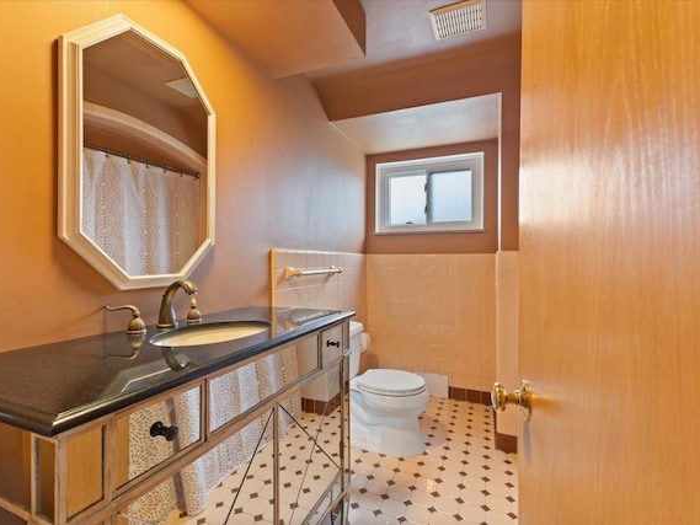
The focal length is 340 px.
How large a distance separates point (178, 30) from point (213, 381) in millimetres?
1296

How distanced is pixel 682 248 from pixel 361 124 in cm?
244

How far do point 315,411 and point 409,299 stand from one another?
1743 mm

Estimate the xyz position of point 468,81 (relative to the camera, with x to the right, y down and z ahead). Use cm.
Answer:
(71, -109, 207)

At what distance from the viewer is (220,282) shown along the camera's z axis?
1.46 metres

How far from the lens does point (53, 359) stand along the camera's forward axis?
0.78 m

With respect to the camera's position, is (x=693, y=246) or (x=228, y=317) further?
(x=228, y=317)

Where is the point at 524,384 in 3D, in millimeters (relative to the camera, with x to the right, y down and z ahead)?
(348, 243, 685)

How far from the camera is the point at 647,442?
268 millimetres

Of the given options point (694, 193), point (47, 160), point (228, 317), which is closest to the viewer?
point (694, 193)

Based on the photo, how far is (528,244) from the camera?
69 centimetres

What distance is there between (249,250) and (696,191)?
1562mm

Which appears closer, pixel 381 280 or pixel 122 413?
pixel 122 413

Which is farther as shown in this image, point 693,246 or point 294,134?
point 294,134

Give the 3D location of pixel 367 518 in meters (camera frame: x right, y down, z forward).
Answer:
(0.07, 1.11, 1.49)

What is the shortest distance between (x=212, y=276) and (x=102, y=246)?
1.49ft

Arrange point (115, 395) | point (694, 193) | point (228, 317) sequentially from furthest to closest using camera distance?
point (228, 317) > point (115, 395) > point (694, 193)

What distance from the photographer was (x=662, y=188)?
9.8 inches

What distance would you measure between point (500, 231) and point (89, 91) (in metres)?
2.07

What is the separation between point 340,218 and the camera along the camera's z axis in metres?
2.57

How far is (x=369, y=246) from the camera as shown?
10.1 ft

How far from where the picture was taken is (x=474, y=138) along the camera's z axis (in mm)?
2701

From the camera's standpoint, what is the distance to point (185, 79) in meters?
1.30
